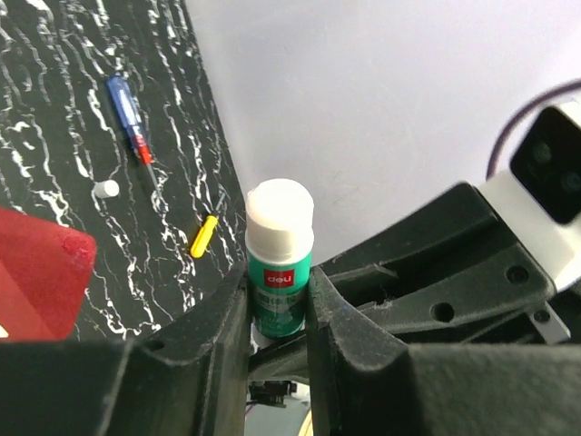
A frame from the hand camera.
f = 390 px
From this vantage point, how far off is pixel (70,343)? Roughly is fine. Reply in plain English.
Approximately 3 cm.

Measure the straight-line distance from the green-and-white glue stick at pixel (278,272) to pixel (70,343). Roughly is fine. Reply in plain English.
Roughly 8 cm in a straight line.

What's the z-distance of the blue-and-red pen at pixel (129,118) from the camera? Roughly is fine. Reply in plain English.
It's 53 cm away.

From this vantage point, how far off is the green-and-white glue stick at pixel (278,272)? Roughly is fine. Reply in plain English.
It's about 11 cm away.

